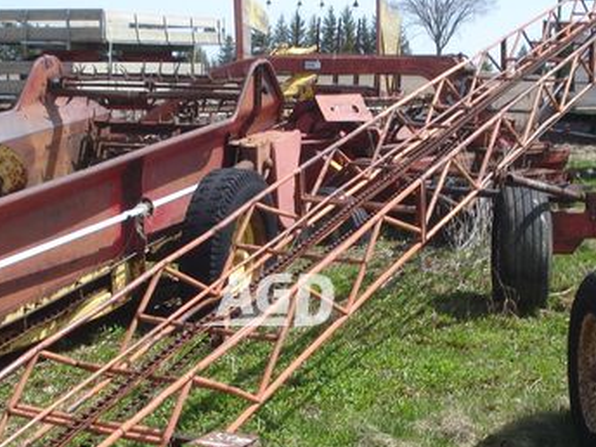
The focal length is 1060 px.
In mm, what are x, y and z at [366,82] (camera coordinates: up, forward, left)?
(2594, 19849, -1257)

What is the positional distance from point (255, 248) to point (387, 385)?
3.37ft

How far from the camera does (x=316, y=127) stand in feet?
30.7

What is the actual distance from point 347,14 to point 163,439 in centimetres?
2058

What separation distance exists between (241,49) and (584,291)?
336 inches

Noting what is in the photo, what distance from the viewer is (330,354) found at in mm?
6200

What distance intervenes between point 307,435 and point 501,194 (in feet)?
8.64

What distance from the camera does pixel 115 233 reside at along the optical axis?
641 centimetres

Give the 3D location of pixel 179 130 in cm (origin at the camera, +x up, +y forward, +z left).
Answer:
(69, 802, 89)

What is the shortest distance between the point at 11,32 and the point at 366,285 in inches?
462

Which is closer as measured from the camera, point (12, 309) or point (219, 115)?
point (12, 309)

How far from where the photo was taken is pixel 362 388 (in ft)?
18.4

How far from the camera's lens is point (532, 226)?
22.1 ft

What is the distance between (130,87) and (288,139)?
4.12ft

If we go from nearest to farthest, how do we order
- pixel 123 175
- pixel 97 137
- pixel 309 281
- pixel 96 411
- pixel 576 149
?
pixel 96 411 → pixel 309 281 → pixel 123 175 → pixel 97 137 → pixel 576 149

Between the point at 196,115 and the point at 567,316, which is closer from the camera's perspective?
the point at 567,316

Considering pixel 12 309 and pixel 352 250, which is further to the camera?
pixel 352 250

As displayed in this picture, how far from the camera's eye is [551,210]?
6843 mm

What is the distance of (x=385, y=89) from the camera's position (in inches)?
508

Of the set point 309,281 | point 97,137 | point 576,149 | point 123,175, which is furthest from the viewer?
point 576,149

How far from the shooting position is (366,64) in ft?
34.6

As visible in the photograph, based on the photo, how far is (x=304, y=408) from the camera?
532 cm

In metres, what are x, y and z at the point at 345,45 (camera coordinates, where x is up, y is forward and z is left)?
(3.57, 21.74, -0.95)
